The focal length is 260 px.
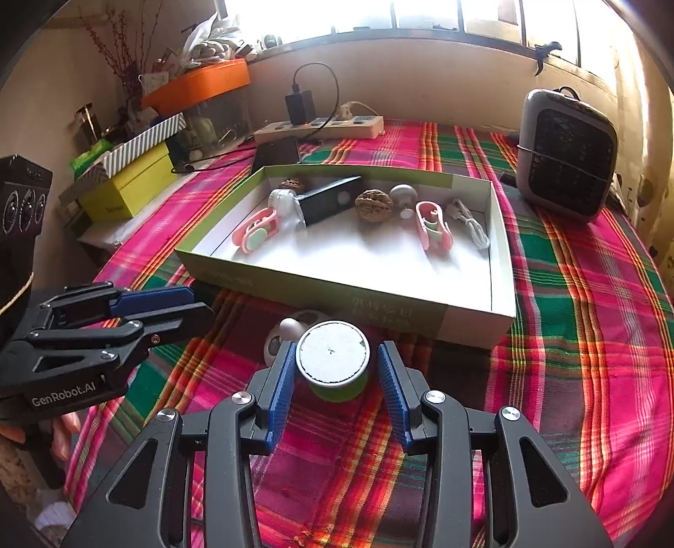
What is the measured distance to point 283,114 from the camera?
550 millimetres

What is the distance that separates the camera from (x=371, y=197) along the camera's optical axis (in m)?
0.205

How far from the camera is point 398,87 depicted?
0.430m

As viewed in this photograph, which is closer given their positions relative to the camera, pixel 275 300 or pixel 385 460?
pixel 385 460

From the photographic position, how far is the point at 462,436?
5.9 centimetres

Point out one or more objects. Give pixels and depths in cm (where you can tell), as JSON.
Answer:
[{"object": "grey fan heater", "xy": [564, 156]}, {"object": "shallow green box", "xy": [337, 291], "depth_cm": 14.0}]

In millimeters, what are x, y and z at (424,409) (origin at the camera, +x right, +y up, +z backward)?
(30, -43, -76)

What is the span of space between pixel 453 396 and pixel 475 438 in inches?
2.32

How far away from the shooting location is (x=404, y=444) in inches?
2.67

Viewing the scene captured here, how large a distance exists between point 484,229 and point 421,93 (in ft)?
1.388

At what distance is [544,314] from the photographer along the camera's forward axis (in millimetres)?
136

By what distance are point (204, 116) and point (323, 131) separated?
30.0 cm

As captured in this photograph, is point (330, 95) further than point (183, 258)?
Yes

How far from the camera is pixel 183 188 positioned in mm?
382

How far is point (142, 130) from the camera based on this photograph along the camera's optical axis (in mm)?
428

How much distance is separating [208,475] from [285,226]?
0.219 meters

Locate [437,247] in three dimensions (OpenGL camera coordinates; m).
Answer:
(0.081, 0.028, -0.192)

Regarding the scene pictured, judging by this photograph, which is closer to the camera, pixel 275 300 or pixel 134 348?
pixel 134 348
